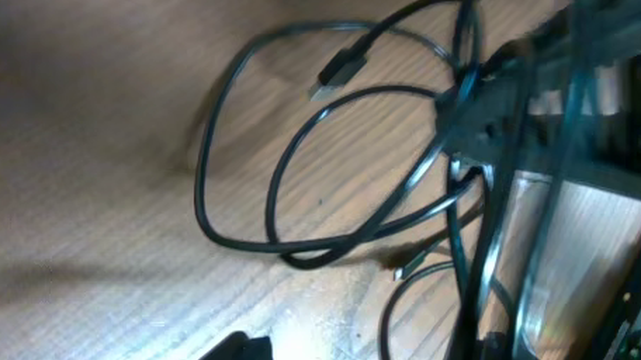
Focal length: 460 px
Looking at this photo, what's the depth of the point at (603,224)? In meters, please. The camera is 0.370 m from the point at (603,224).
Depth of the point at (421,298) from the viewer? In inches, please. That's 10.9 in.
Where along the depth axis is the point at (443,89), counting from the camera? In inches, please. Close to 12.0 in.
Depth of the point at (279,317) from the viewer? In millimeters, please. About 235 mm from the camera.
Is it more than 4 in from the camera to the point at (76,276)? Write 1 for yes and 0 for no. 1
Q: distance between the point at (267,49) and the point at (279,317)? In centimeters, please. Just about 14.0 cm.
